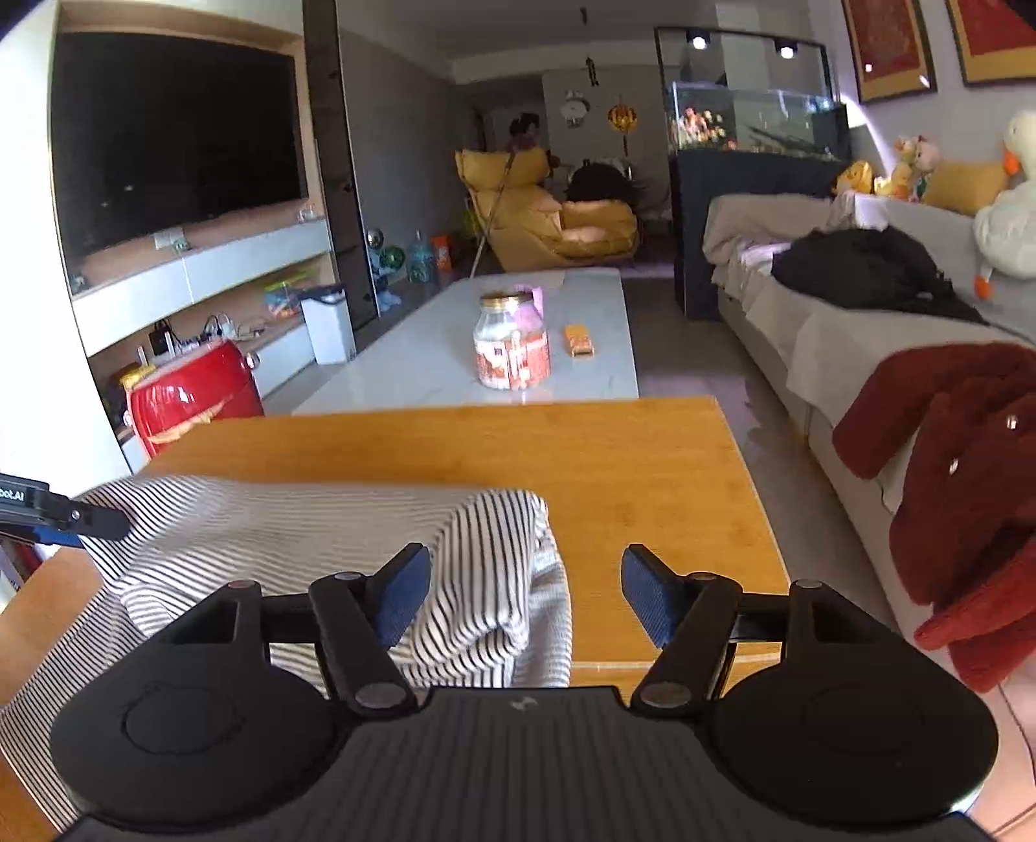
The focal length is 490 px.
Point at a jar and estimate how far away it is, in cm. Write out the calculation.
Pixel: (512, 352)
Opposite edges: (506, 292), (515, 388)
Size in the image = √((515 - 506)² + (388 - 292)²) = 96 px
True size ≈ 15.1 cm
Distance from the camera = focal length × true size / size in the image = 490 × 15.1 / 96 = 77.1 cm
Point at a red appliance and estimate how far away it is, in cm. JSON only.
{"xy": [206, 384], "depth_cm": 68.9}
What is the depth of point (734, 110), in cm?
186.8
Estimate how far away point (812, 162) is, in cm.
179.9
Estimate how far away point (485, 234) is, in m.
2.404
